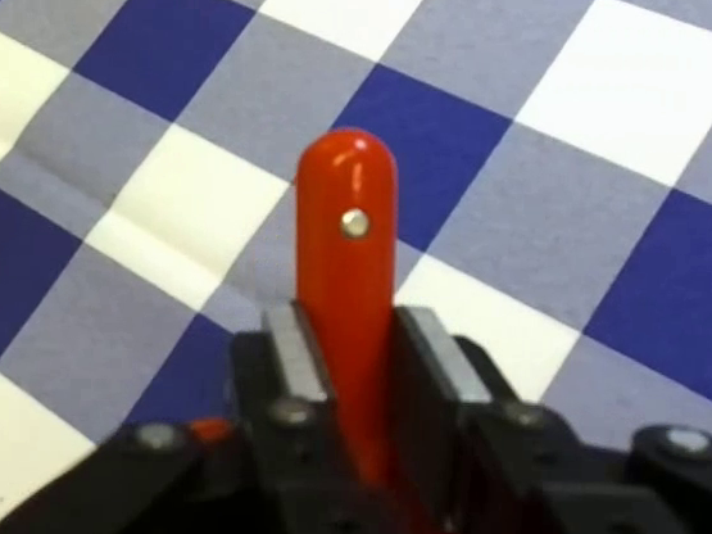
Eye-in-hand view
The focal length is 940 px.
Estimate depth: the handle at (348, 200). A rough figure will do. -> 16 centimeters
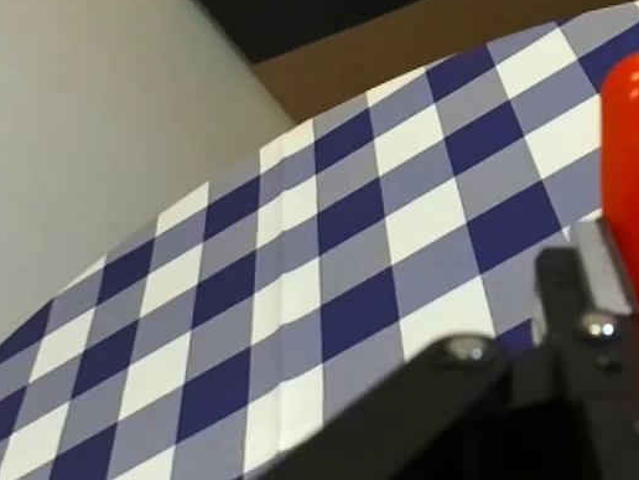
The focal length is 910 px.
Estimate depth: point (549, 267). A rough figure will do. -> 15 centimeters
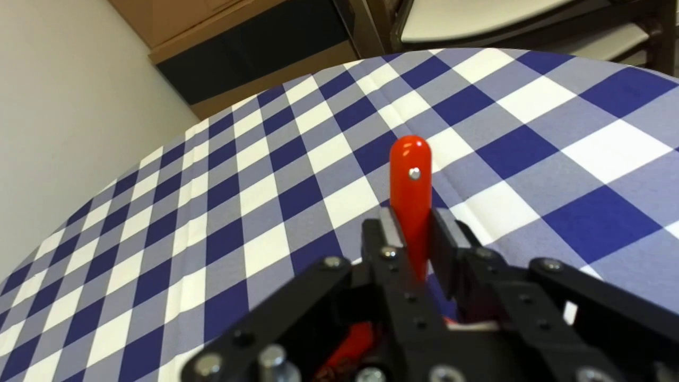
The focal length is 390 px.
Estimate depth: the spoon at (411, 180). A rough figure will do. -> 16 centimeters
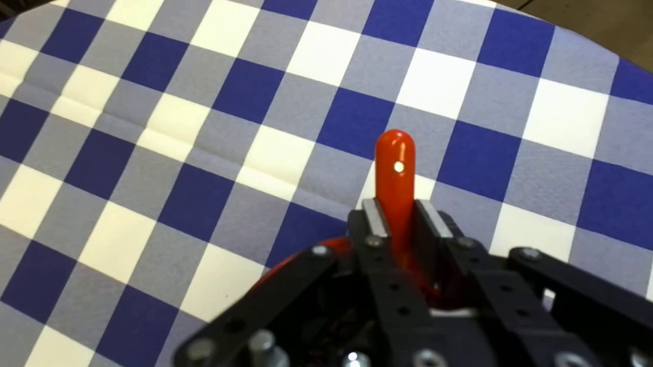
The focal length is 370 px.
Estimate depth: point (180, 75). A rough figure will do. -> 28 centimeters
